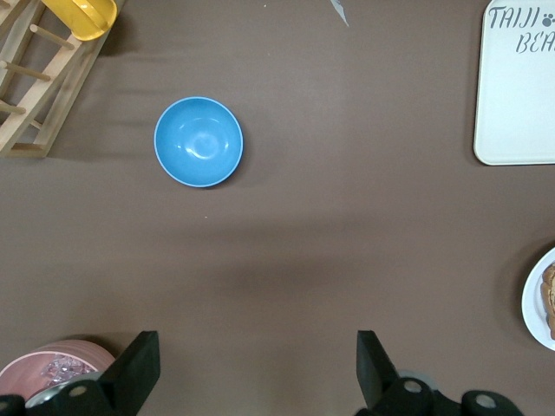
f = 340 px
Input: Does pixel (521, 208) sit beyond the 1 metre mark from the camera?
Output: No.
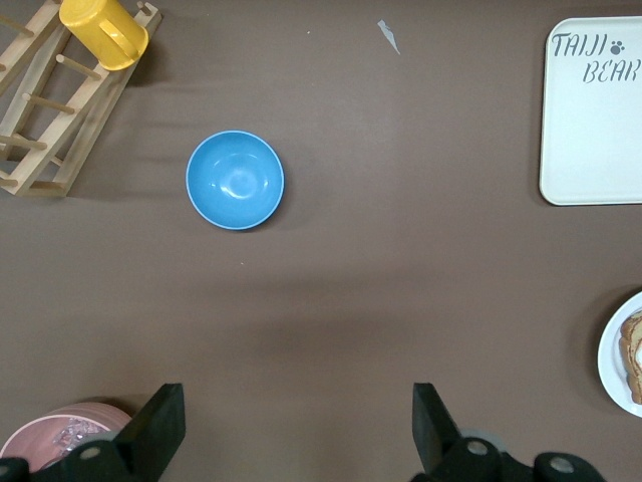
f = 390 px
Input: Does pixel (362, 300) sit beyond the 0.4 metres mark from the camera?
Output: Yes.
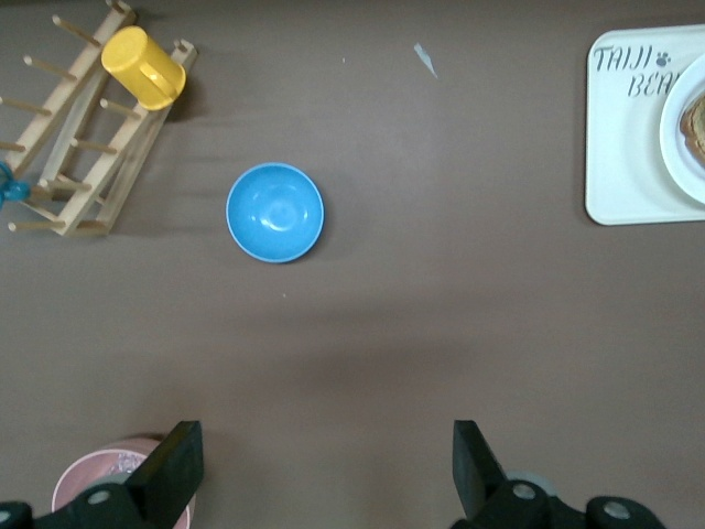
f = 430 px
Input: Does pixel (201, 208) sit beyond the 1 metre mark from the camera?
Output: No.
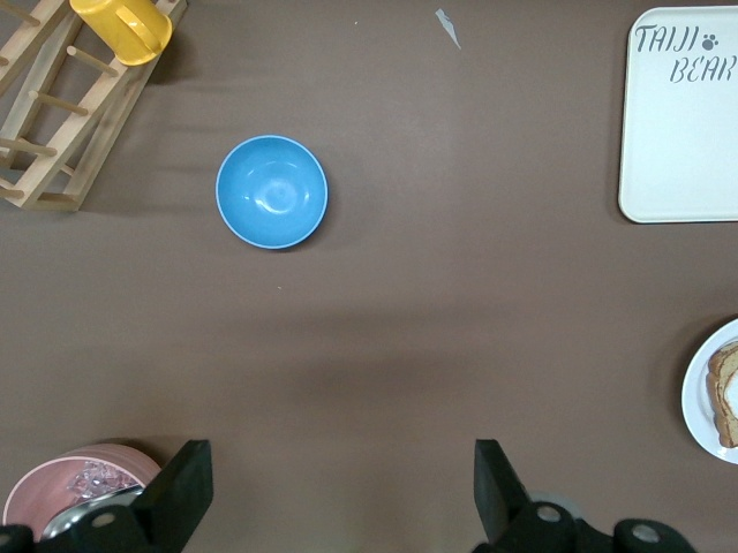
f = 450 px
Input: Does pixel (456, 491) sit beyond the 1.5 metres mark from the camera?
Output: No.
